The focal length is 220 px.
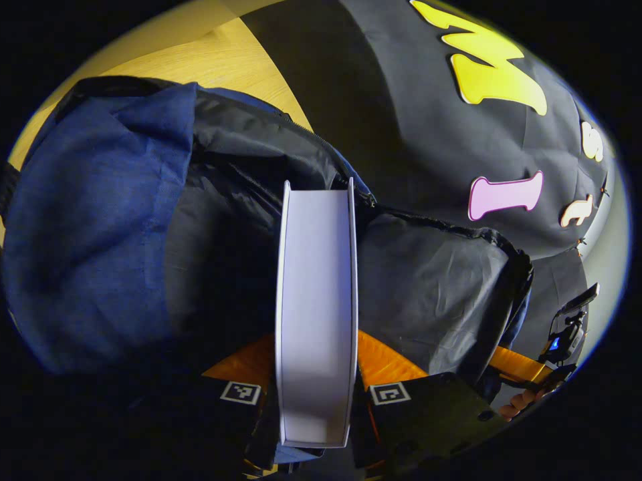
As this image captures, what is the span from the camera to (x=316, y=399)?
0.250 feet

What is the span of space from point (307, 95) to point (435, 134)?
26.5cm

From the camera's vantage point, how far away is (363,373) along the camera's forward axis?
0.081 metres

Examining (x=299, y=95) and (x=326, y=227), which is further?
(x=299, y=95)

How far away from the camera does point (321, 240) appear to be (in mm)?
108

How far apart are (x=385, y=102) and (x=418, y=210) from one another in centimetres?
35.7

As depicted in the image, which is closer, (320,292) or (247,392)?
(247,392)

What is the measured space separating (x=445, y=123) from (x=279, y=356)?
480mm

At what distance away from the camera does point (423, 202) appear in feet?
1.718

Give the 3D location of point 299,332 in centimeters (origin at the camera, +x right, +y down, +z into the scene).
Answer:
(-1.0, 4.9, 9.1)

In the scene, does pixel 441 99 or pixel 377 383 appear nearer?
pixel 377 383

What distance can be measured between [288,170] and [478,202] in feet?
1.804

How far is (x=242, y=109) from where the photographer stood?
10.6cm

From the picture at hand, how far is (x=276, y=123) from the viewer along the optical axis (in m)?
0.120

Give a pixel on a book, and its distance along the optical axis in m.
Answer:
(316,307), 0.095 m

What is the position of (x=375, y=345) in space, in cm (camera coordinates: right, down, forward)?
(3.2, 7.0, 10.8)

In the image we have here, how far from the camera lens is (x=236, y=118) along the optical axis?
10.3cm

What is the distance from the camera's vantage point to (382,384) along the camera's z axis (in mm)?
65
